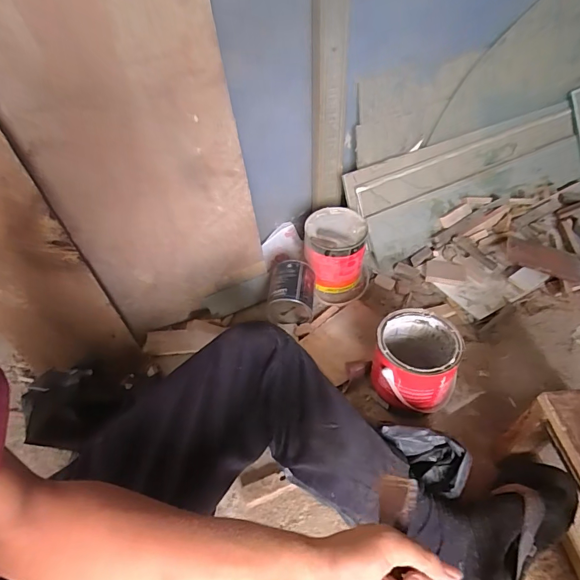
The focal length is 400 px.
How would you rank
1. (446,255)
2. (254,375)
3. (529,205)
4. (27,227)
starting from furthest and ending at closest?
(529,205) → (446,255) → (27,227) → (254,375)

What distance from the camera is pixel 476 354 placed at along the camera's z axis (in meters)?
0.874

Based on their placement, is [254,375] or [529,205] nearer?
[254,375]

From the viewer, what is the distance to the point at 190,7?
64.4 cm

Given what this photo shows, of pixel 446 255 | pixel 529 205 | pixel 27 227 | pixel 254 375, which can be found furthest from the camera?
pixel 529 205

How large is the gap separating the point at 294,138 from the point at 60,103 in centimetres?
50.7

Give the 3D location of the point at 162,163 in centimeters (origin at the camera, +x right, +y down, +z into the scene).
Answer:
(-24.7, -24.5, 77.3)

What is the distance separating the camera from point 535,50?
1.138m

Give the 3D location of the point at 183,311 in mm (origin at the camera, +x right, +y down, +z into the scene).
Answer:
(-258, 52, 965)

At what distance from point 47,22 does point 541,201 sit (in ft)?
4.231

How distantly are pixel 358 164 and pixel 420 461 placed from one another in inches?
28.11

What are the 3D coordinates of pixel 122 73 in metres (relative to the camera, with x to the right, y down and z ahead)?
(-0.274, -0.354, 0.655)

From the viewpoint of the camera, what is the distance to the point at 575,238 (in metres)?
1.115

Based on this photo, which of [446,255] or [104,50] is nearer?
[104,50]

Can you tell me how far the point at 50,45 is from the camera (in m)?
0.591

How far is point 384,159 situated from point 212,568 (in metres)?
0.977

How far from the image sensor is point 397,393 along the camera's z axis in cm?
72.8

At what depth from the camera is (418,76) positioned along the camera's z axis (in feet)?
3.392

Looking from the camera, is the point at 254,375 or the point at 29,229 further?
the point at 29,229

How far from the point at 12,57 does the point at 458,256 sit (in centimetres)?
101.6

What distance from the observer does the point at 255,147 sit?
102.4 cm

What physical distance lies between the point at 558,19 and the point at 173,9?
44.20 inches

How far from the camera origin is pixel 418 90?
104.4 centimetres
